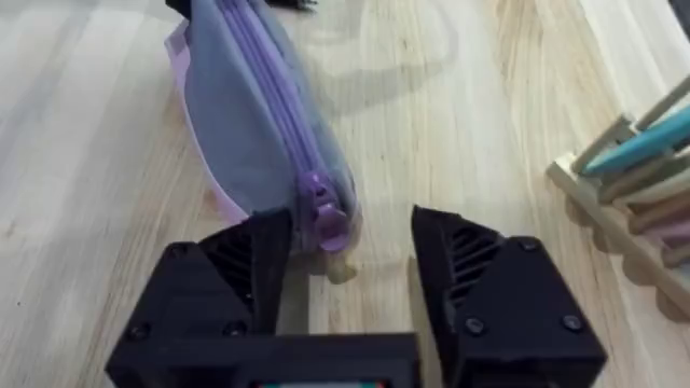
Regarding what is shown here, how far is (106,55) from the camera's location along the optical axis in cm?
33.4

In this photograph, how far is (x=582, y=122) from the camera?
1.025 ft

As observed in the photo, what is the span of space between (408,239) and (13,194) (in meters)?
0.272

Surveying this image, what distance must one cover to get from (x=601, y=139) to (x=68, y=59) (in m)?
0.409

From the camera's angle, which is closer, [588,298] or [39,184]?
[588,298]

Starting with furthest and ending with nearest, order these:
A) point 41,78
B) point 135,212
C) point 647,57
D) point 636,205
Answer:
point 647,57 → point 41,78 → point 135,212 → point 636,205

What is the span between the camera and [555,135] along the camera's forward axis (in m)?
0.306

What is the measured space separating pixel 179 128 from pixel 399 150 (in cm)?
16.8

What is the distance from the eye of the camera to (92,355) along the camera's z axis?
225 mm

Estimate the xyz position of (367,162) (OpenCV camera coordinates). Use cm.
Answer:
(1.3, -1.9, 29.0)

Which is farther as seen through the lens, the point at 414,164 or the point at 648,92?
the point at 648,92

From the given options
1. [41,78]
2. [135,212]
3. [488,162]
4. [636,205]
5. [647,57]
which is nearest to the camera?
[636,205]

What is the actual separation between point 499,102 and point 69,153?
33.1 centimetres

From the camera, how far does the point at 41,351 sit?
0.225 metres

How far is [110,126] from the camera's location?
0.300 meters

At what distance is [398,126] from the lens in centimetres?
30.6

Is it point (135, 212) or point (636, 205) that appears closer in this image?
point (636, 205)

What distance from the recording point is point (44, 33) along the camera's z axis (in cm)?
34.4

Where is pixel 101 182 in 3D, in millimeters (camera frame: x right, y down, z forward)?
(-174, -4, 277)

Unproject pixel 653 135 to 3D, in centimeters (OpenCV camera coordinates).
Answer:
(15.3, -2.7, 19.8)

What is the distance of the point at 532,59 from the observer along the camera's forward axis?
0.343 meters

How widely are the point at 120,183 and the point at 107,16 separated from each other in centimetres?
18.2

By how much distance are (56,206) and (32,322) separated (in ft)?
0.253
